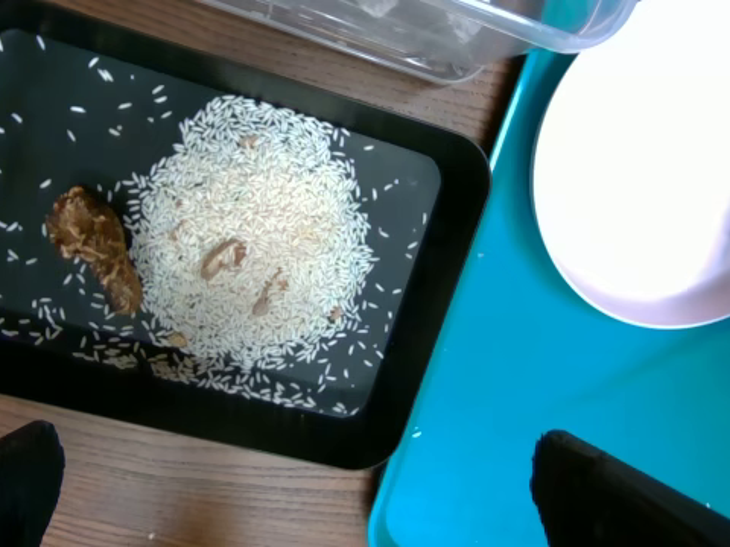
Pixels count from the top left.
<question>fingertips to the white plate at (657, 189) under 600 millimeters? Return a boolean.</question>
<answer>true</answer>
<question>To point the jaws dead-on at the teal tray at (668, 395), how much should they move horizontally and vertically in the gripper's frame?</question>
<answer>right 0.240 meters, down 0.138 meters</answer>
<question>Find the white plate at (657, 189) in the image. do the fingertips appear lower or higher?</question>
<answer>lower</answer>
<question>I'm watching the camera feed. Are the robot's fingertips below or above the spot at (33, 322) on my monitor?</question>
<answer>below</answer>
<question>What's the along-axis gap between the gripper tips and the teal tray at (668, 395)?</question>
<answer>around 0.181 meters</answer>
